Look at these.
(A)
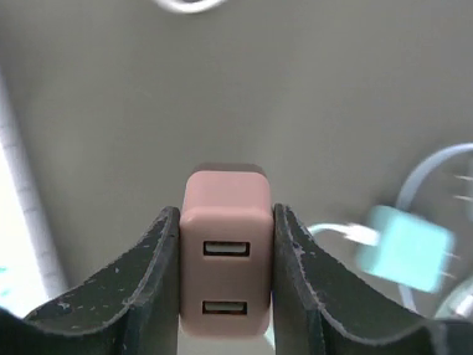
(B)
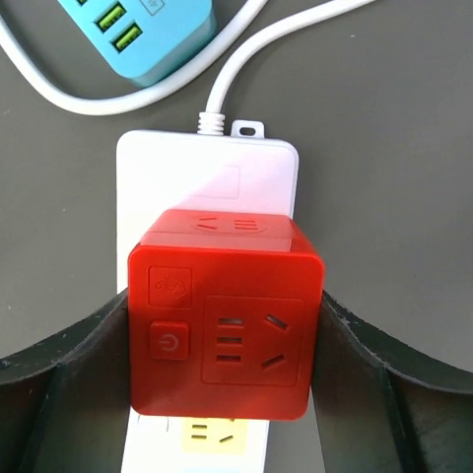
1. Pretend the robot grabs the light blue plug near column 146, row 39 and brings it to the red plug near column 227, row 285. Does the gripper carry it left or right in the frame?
Right.
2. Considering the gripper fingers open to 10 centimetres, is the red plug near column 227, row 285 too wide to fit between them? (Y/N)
N.
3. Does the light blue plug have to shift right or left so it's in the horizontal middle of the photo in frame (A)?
Left.
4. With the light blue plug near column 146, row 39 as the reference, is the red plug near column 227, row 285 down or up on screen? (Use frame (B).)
Down.
